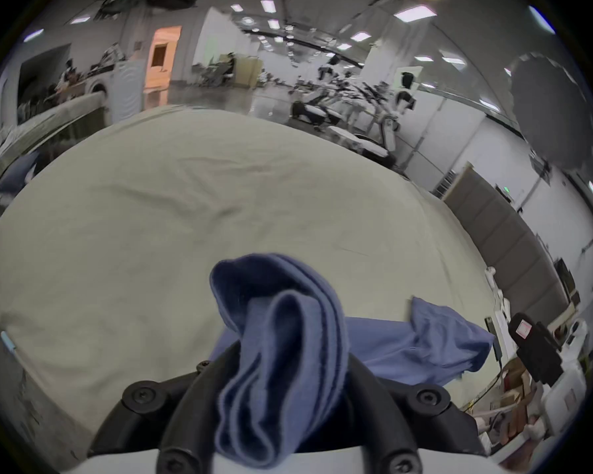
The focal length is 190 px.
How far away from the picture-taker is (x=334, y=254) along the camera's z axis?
34.3 cm

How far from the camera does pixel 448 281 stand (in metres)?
0.44

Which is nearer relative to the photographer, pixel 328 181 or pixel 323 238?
pixel 323 238

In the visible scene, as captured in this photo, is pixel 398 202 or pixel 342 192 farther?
pixel 398 202

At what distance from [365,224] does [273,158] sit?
348 mm

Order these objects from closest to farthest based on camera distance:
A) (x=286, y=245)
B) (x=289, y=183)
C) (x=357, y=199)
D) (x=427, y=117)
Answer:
(x=286, y=245) < (x=289, y=183) < (x=357, y=199) < (x=427, y=117)

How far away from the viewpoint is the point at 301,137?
2.928 ft

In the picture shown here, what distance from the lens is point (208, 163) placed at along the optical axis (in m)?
0.42

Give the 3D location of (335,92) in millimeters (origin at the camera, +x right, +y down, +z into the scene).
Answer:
(787, -2847, 2948)

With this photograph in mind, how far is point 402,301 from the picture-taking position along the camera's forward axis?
318mm

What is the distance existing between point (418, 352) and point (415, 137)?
3977 millimetres

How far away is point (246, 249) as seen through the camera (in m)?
0.28

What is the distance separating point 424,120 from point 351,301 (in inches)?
158.86

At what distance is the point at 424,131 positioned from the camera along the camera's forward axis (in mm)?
2604

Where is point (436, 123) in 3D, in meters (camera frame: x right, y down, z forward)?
(2.460, -1.992, 2.307)

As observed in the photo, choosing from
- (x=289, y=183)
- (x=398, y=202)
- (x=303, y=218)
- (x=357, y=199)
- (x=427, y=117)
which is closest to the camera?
(x=303, y=218)

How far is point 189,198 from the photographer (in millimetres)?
313

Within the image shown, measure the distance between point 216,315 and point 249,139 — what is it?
0.63 m

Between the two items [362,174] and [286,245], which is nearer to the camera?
[286,245]

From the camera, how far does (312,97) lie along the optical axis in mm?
3093

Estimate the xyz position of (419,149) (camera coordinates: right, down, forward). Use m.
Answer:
(2.257, -1.606, 2.722)

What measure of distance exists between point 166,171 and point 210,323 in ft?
1.18

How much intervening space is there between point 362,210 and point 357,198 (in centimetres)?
6.5
